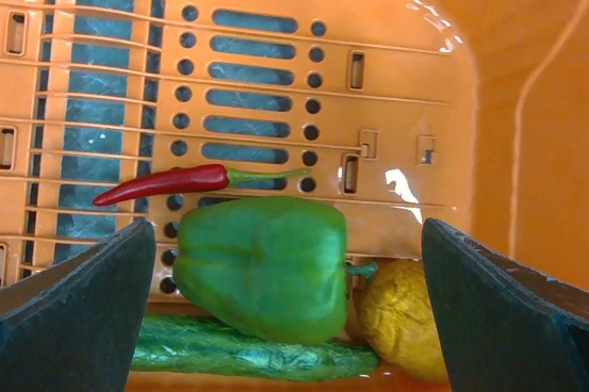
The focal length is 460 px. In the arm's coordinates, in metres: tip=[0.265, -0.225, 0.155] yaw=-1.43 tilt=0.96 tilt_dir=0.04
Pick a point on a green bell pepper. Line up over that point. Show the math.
Green bell pepper: at (261, 268)
Where the gripper would land: (268, 224)
Gap right in the picture ~ -0.003 m
Gap up in the picture ~ -0.020 m
Picture right, in the arm's axes = (cos(yaw), sin(yaw)) = (cos(-1.43), sin(-1.43)) = (0.140, -0.990)
Picture up, in the arm's axes = (-sin(yaw), cos(yaw)) = (0.990, 0.140)
Move = gap right * picture right + gap up * picture up = -0.003 * (0.140, -0.990) + (-0.020) * (0.990, 0.140) = (-0.020, 0.000) m
Target = tip + move = (0.265, -0.225) + (-0.020, 0.000) = (0.245, -0.225) m
Length of the move = sqrt((-0.020)**2 + 0.000**2) = 0.02000 m
Lined up to begin with (within 0.02 m)? 0.02000 >= 0.02, so no
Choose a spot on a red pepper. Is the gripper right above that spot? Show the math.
Red pepper: at (201, 178)
Where the gripper would land: (268, 224)
Gap right in the picture ~ -0.032 m
Gap up in the picture ~ 0.024 m
Picture right, in the arm's axes = (cos(yaw), sin(yaw)) = (cos(-1.43), sin(-1.43)) = (0.140, -0.990)
Picture up, in the arm's axes = (-sin(yaw), cos(yaw)) = (0.990, 0.140)
Move = gap right * picture right + gap up * picture up = -0.032 * (0.140, -0.990) + 0.024 * (0.990, 0.140) = (0.019, 0.035) m
Target = tip + move = (0.265, -0.225) + (0.019, 0.035) = (0.284, -0.190) m
Length of the move = sqrt(0.019**2 + 0.035**2) = 0.040 m
Lined up (within 0.02 m)? 0.040 >= 0.02, so no
